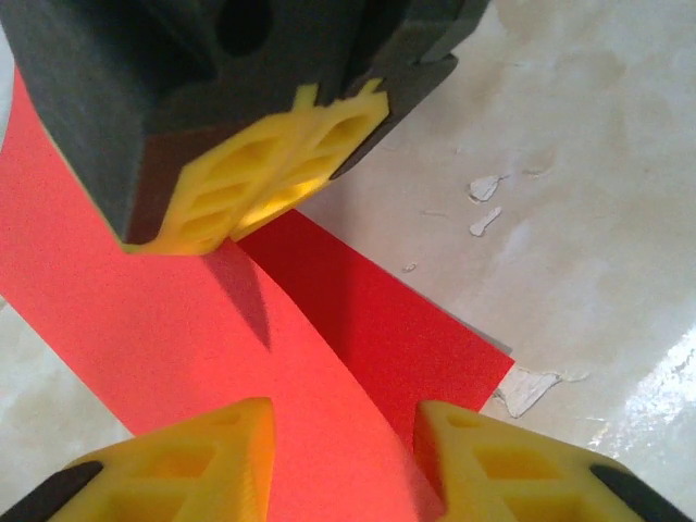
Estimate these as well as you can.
How far away from the viewer does pixel column 554, row 482 sit?
Answer: 61 millimetres
For this image, determine the depth of pixel column 581, row 100.
Answer: 119 millimetres
Estimate how far from the lens pixel column 573, row 393 is.
Answer: 113 millimetres
What's the depth to pixel column 623, row 131?
Answer: 116 millimetres
